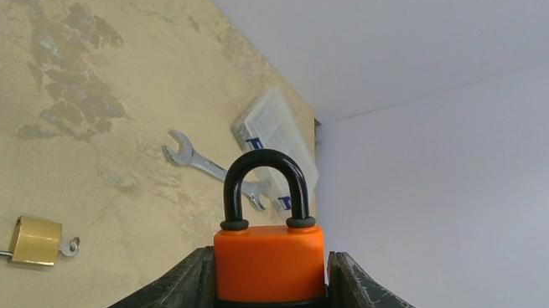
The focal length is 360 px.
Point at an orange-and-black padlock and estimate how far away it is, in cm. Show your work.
Pixel: (271, 305)
Edge pixels: (214, 246), (323, 245)
Size in the image = √((323 - 214)² + (246 - 245)²) = 109 px
Actual size ≈ 3.9 cm
Distance from the camera = focal length · actual size / size in the image = 360 · 3.9 / 109 = 12.9 cm
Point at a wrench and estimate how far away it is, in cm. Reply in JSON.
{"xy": [183, 158], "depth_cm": 45.7}
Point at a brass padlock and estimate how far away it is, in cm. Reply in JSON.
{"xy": [38, 244], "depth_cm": 28.7}
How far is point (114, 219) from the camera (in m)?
0.366
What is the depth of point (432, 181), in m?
0.752
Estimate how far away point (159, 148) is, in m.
0.433
